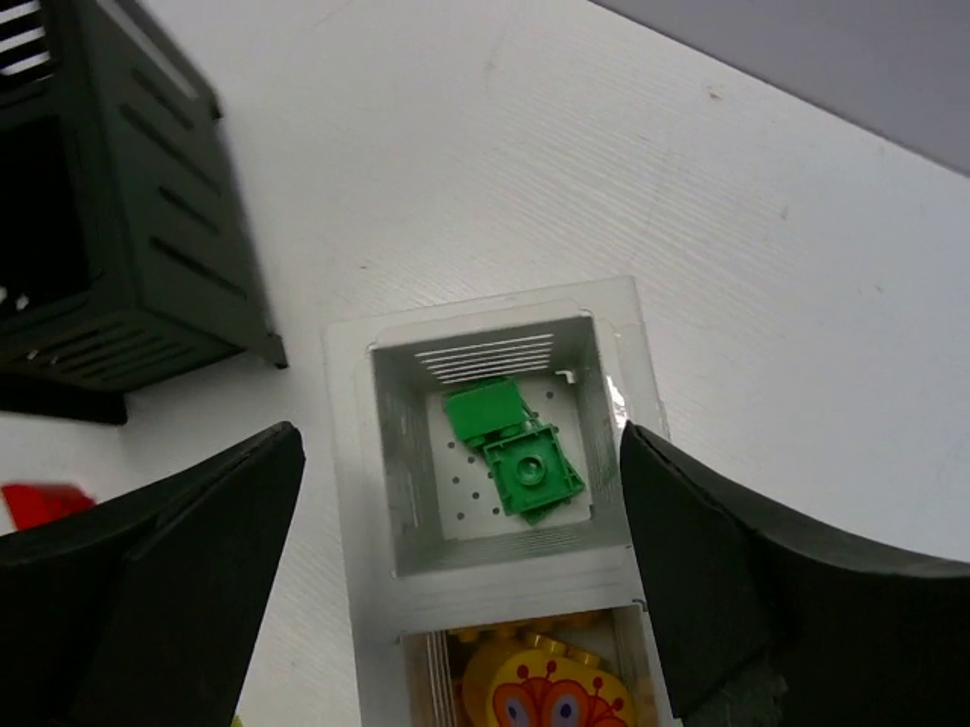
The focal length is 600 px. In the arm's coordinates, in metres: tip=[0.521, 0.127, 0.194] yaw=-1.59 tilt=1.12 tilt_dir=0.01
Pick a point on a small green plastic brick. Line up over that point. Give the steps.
Small green plastic brick: at (534, 473)
Where the gripper would land: (491, 471)
Gap right in the image ≈ 0.019 m
Gap up in the image ≈ -0.001 m
Image right, in the arm's axes = (cos(yaw), sin(yaw)) = (cos(-1.59), sin(-1.59)) = (-0.019, -1.000)
Image up, in the arm's axes = (-sin(yaw), cos(yaw)) = (1.000, -0.019)
Move = gap right × image right + gap up × image up = 0.019 × (-0.019, -1.000) + (-0.001) × (1.000, -0.019) = (-0.001, -0.019) m
Target = tip + move = (0.521, 0.127) + (-0.001, -0.019) = (0.520, 0.108) m
Length of the move = √((-0.001)² + (-0.019)²) = 0.019 m
Already lined up (within 0.02 m)? 0.019 < 0.02, so yes
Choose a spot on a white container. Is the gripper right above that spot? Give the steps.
White container: at (396, 371)
Where the gripper would land: (491, 471)
Gap right in the image ≈ -0.033 m
Gap up in the image ≈ 0.034 m
Image right, in the arm's axes = (cos(yaw), sin(yaw)) = (cos(-1.59), sin(-1.59)) = (-0.019, -1.000)
Image up, in the arm's axes = (-sin(yaw), cos(yaw)) = (1.000, -0.019)
Move = gap right × image right + gap up × image up = -0.033 × (-0.019, -1.000) + 0.034 × (1.000, -0.019) = (0.035, 0.032) m
Target = tip + move = (0.521, 0.127) + (0.035, 0.032) = (0.556, 0.159) m
Length of the move = √(0.035² + 0.032²) = 0.047 m
Lined up (within 0.02 m)? 0.047 ≥ 0.02, so no
